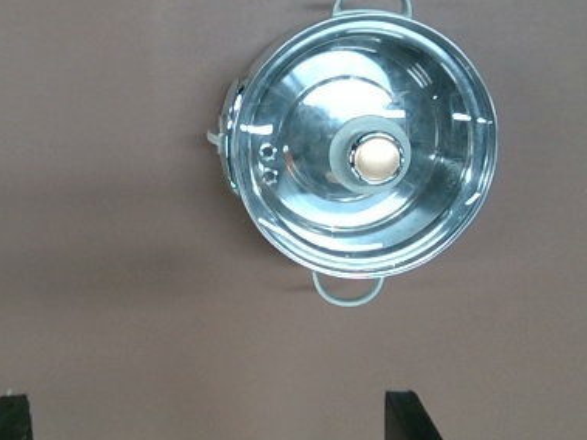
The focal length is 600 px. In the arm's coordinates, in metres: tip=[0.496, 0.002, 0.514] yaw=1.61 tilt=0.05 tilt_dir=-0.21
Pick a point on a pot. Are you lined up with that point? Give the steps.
Pot: at (353, 137)
Where the gripper would land: (237, 181)
Error right in the picture: about 0.099 m
Error up in the picture: about 0.044 m
Picture right, in the arm's axes = (cos(yaw), sin(yaw)) = (cos(1.61), sin(1.61)) = (-0.039, 0.999)
Picture up, in the arm's axes = (-sin(yaw), cos(yaw)) = (-0.999, -0.039)
Move = error right * picture right + error up * picture up = 0.099 * (-0.039, 0.999) + 0.044 * (-0.999, -0.039) = (-0.048, 0.097) m
New position = tip + move = (0.496, 0.002) + (-0.048, 0.097) = (0.448, 0.099) m
Length of the move = sqrt((-0.048)^2 + 0.097^2) = 0.108 m
Lined up (within 0.02 m)? 0.108 >= 0.02, so no
